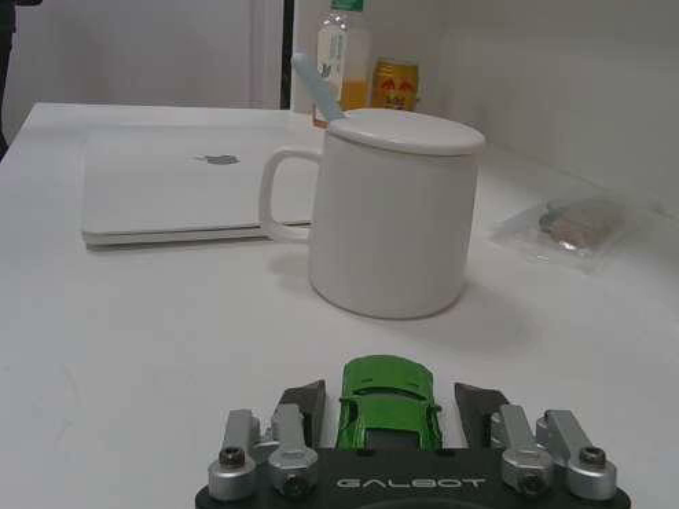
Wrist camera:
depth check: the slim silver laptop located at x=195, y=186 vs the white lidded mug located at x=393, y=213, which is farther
the slim silver laptop
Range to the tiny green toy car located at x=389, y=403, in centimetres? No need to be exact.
around 19 cm
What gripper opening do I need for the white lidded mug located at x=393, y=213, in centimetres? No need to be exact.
around 12 cm
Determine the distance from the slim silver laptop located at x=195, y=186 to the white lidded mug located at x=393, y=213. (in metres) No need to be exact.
around 0.22 m
